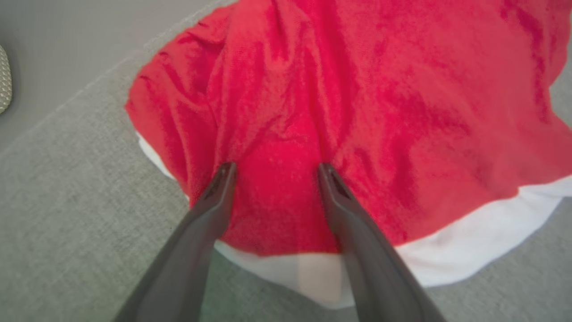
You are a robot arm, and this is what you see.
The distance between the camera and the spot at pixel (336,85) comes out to 11.0 centimetres.
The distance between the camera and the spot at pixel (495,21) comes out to 12.5 centimetres.
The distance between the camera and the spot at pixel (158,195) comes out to 10.0 centimetres.
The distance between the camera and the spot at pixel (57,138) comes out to 10.7 centimetres.
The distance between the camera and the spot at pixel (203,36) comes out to 11.1 centimetres.
